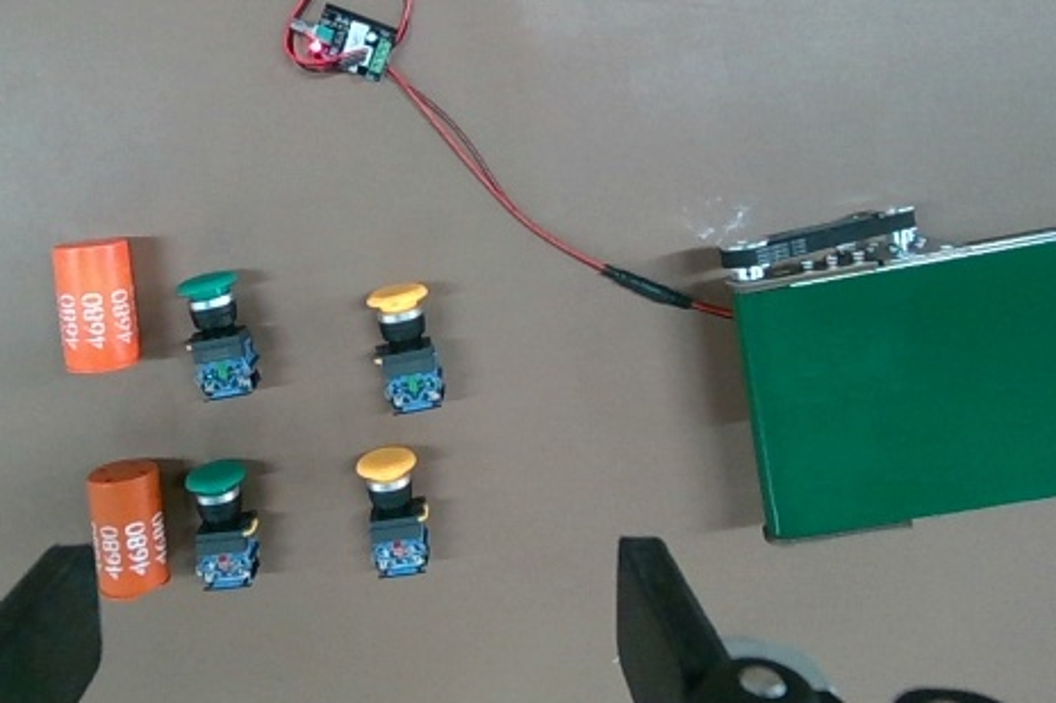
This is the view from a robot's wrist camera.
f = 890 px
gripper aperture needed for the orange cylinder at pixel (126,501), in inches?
1.7 inches
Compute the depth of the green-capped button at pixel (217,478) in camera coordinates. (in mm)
575 millimeters
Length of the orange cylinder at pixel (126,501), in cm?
8.6 centimeters
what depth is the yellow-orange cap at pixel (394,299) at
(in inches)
21.7 inches
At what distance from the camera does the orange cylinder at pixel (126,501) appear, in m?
0.562 meters
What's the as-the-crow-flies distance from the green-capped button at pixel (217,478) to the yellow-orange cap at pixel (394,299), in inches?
6.6 inches
